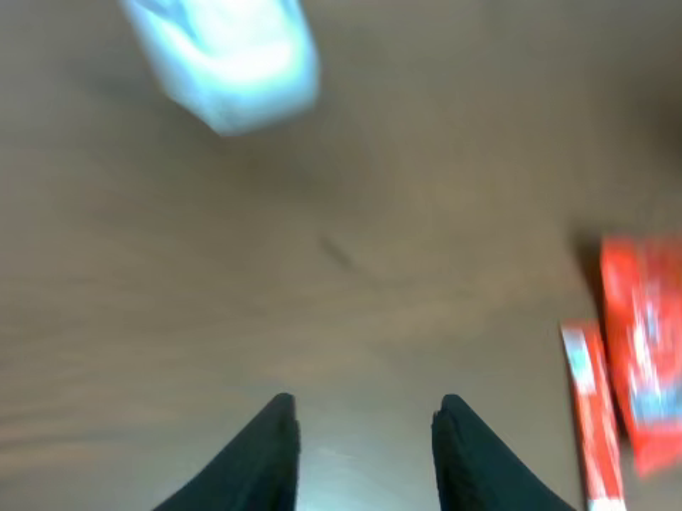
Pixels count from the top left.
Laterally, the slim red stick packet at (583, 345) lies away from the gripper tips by 17.1cm right.
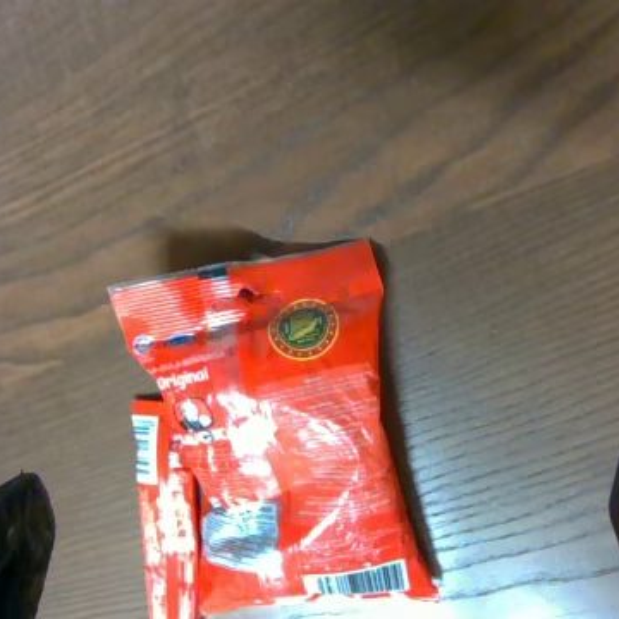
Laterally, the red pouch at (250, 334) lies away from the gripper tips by 2.8cm left.
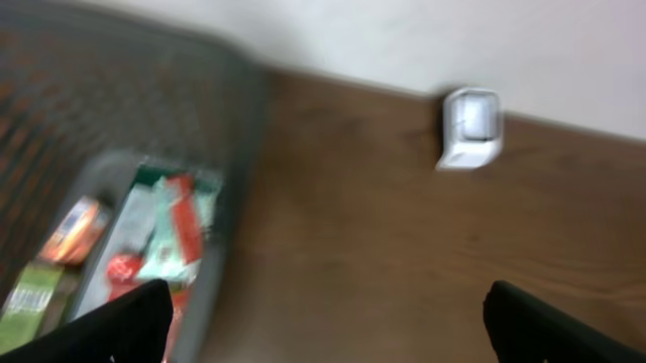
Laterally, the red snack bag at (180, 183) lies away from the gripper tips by 20.3cm left.
